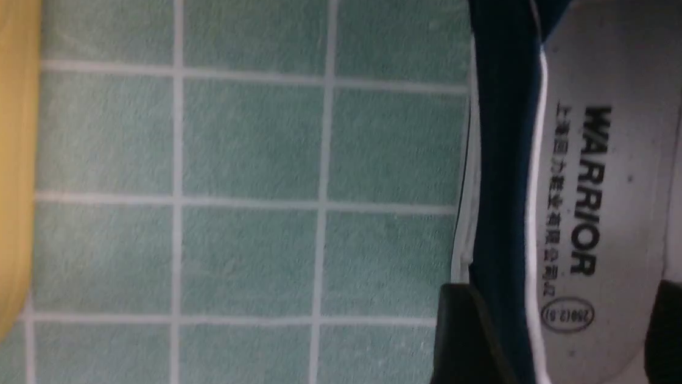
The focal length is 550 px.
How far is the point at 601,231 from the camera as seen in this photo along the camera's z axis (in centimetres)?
18.9

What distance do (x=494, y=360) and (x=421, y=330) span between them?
0.354 feet

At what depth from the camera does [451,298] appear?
0.107m

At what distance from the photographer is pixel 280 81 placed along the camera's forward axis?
177 millimetres

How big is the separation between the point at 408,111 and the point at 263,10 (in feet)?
0.184

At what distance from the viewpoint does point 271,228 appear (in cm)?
18.5

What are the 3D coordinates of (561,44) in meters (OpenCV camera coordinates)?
(0.072, -0.048, 0.178)

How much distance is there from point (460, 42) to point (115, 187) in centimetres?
12.1

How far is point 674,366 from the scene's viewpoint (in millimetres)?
103

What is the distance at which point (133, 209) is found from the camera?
0.181 meters

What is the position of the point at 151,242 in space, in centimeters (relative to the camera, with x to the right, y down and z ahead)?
(-6.2, 1.7, 18.4)

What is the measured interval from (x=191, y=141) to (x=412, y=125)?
72 millimetres

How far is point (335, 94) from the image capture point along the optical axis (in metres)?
0.179

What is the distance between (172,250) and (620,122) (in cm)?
15.6

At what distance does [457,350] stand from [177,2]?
0.447 feet

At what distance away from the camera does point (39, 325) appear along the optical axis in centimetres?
18.6

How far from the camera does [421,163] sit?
184mm

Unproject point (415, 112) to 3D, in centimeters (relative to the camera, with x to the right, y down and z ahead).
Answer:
(2.5, -2.6, 18.1)
